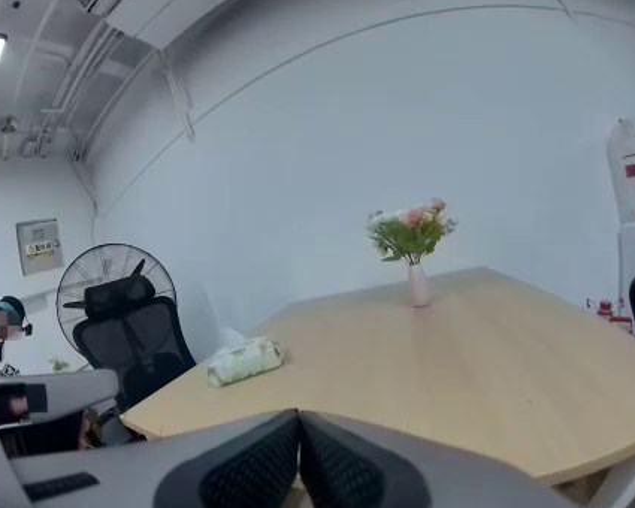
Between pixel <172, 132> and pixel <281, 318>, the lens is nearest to pixel <281, 318>.
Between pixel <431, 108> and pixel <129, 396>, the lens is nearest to pixel <129, 396>.
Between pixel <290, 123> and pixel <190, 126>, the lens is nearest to pixel <290, 123>.
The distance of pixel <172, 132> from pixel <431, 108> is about 169.4 cm.
